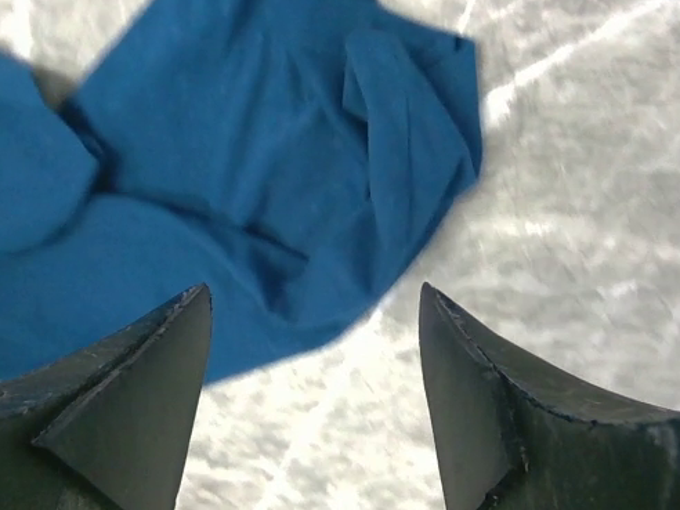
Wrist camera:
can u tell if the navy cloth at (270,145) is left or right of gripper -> left
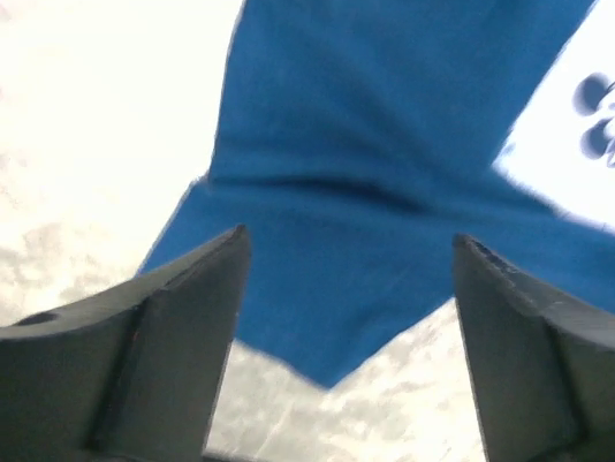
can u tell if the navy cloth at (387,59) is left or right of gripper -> right
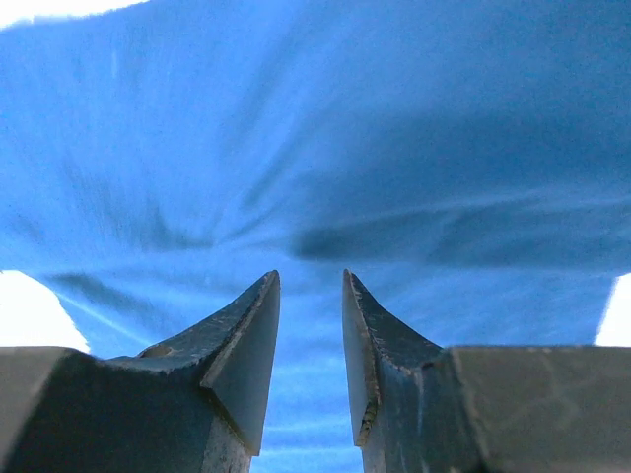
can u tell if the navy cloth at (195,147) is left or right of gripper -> left
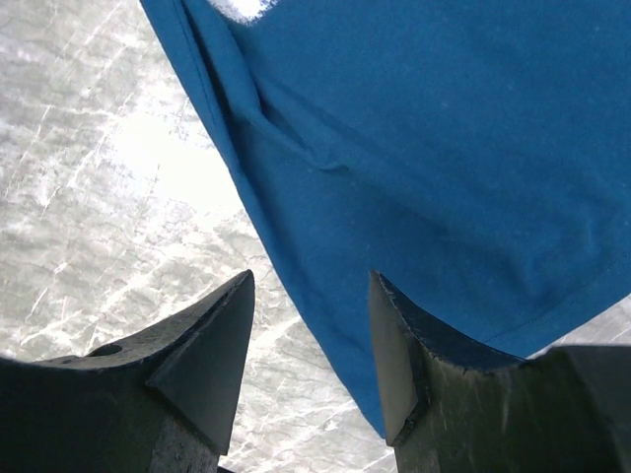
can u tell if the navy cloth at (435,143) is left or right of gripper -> right
